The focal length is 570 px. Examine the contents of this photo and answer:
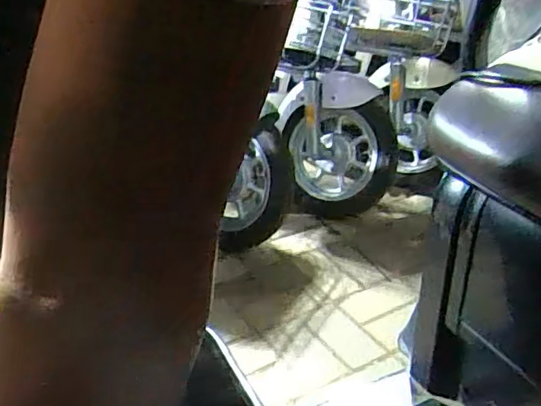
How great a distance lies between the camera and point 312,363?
113.9 centimetres

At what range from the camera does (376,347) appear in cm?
115.5

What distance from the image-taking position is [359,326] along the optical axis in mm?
1206

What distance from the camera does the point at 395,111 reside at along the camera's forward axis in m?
1.65

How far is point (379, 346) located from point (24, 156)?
103.7 cm

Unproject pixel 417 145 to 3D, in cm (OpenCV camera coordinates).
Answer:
(44.3, -17.4, 171.8)

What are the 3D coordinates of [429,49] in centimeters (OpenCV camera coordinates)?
(42.5, -41.1, 152.3)

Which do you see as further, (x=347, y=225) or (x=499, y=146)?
(x=347, y=225)

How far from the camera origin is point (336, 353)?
3.753ft

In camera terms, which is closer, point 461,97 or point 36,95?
point 36,95

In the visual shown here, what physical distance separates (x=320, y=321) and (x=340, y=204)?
42.0 centimetres

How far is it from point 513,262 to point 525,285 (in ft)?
0.08

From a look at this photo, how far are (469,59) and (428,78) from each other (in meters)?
1.09

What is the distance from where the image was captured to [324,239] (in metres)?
1.47

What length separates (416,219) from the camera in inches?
61.50

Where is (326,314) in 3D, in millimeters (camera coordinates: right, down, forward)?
(123, 242, 1243)

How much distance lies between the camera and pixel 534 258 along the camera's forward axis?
560 millimetres

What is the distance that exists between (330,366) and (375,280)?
0.904 ft

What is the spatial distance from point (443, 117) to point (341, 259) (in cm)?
86.3

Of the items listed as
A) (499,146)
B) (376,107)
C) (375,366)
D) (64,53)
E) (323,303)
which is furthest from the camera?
(376,107)

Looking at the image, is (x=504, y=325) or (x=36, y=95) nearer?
(x=36, y=95)

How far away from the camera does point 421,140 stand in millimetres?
1713

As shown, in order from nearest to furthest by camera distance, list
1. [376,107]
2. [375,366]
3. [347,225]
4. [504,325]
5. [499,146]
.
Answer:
[499,146], [504,325], [375,366], [347,225], [376,107]
